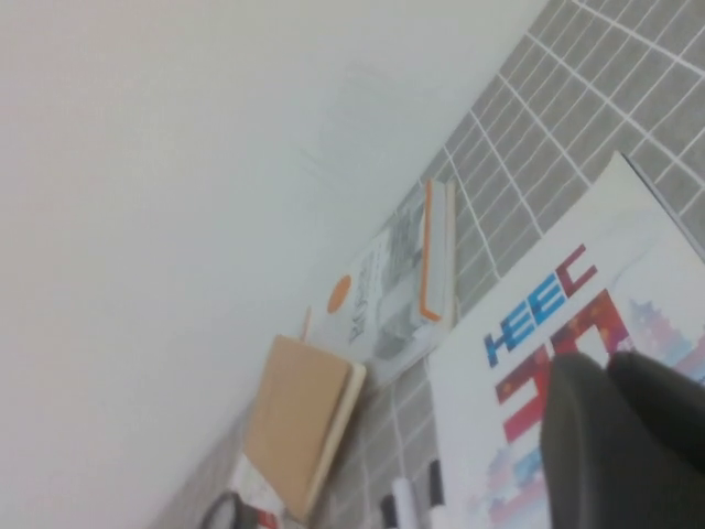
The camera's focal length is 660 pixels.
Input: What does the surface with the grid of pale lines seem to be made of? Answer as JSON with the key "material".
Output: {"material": "tile"}
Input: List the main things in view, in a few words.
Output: Printed covers, a tan block-like object, a tiled surface, a pale wall, dark gripper
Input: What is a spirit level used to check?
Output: Whether a surface is level or upright
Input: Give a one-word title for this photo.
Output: Tabletop
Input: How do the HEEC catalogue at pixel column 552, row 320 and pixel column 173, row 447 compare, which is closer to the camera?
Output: the HEEC catalogue at pixel column 552, row 320
